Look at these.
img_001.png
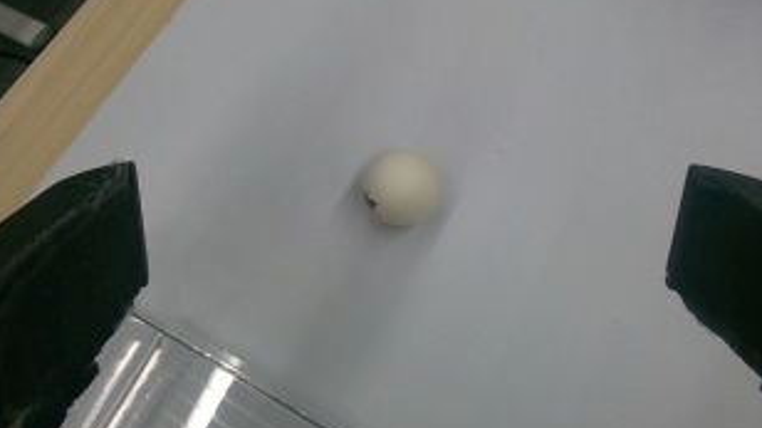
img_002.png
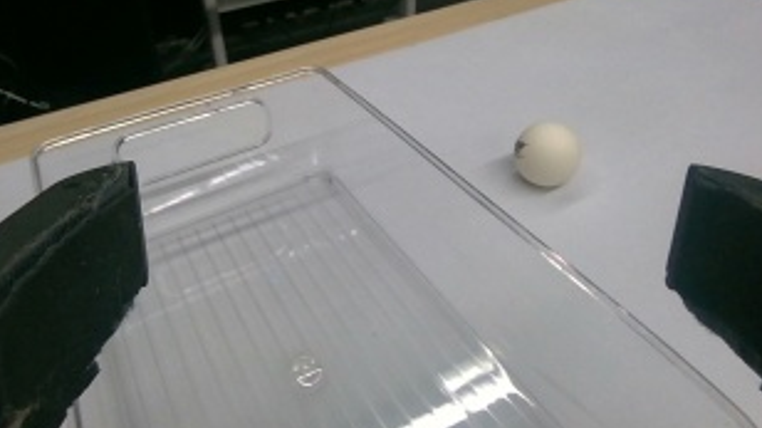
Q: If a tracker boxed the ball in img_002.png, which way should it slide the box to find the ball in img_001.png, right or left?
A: left
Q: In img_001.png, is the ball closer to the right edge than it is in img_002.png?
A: no
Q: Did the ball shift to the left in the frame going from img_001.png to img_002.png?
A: no
